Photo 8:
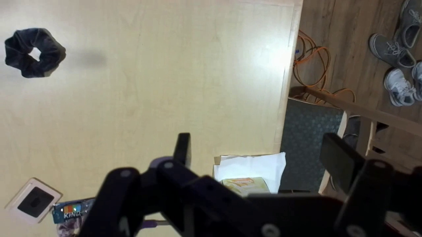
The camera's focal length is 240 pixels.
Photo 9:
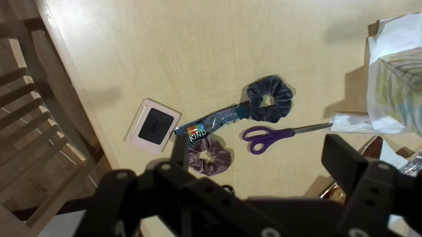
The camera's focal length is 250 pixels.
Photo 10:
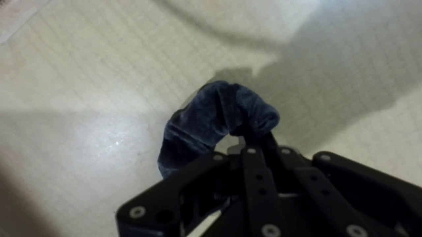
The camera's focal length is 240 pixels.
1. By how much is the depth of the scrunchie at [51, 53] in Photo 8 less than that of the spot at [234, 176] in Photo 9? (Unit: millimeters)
105 mm
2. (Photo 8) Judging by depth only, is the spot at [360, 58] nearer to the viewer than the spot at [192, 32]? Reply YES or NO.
NO
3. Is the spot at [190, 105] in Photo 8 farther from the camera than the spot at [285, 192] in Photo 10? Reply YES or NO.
YES
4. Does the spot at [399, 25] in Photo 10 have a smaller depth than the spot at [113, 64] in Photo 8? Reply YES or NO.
YES
